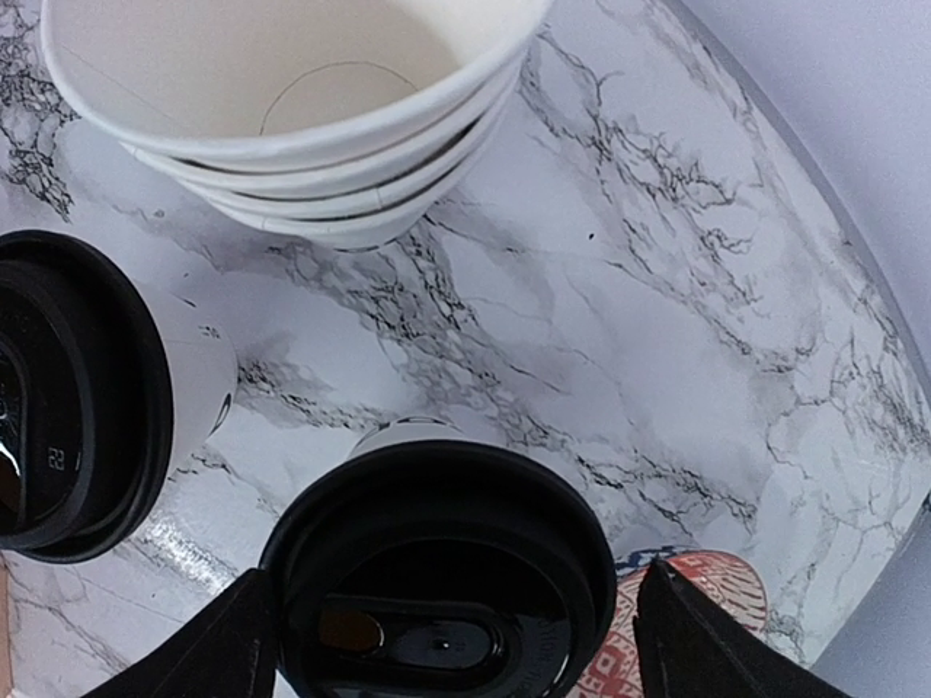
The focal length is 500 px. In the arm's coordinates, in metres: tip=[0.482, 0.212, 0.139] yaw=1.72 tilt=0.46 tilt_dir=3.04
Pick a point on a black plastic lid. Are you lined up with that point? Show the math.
Black plastic lid: at (85, 378)
Going straight down, the gripper lands at: (456, 591)
Gap right in the picture ≈ -0.079 m
Gap up in the picture ≈ 0.045 m
Picture right, in the arm's axes = (cos(yaw), sin(yaw)) = (cos(1.72), sin(1.72)) = (-0.149, 0.989)
Picture up, in the arm's axes = (-sin(yaw), cos(yaw)) = (-0.989, -0.149)
Move = gap right · picture right + gap up · picture up = -0.079 · (-0.149, 0.989) + 0.045 · (-0.989, -0.149) = (-0.033, -0.085) m
Goal = tip + move = (0.482, 0.212) + (-0.033, -0.085) = (0.449, 0.127) m
Distance to move = √((-0.033)² + (-0.085)²) = 0.091 m
Lined up (within 0.02 m)? 0.091 ≥ 0.02, so no
